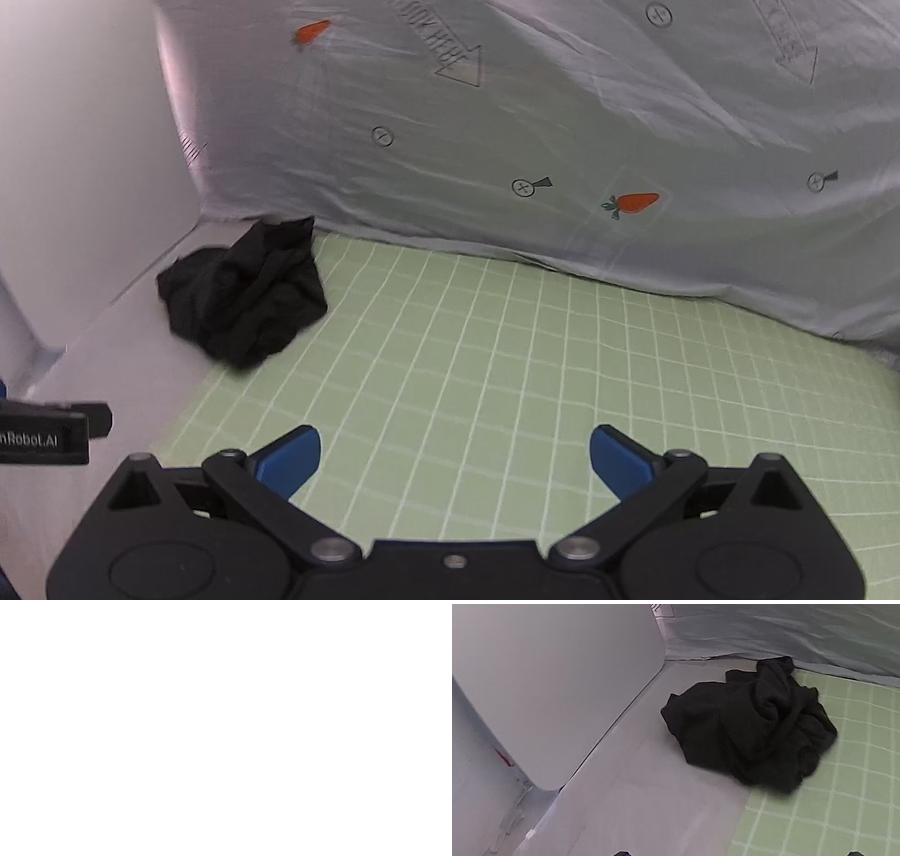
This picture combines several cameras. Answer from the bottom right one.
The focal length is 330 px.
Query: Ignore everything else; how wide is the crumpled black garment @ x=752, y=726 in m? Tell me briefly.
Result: Looks like 0.201 m.
